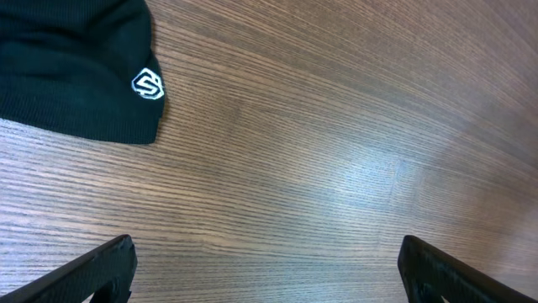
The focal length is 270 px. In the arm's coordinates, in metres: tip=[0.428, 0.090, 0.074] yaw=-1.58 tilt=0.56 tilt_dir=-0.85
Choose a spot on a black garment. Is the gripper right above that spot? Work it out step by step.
Black garment: at (82, 91)
Where the gripper would land: (208, 193)
Error right in the image ≈ -0.064 m
Error up in the image ≈ 0.058 m
Image right, in the arm's axes = (cos(yaw), sin(yaw)) = (cos(-1.58), sin(-1.58)) = (-0.009, -1.000)
Image up, in the arm's axes = (-sin(yaw), cos(yaw)) = (1.000, -0.009)
Move = error right · image right + error up · image up = -0.064 · (-0.009, -1.000) + 0.058 · (1.000, -0.009) = (0.059, 0.063) m
Target = tip + move = (0.428, 0.090) + (0.059, 0.063) = (0.487, 0.153) m
Distance to move = √(0.059² + 0.063²) = 0.086 m
Lined up (within 0.02 m)? 0.086 ≥ 0.02, so no
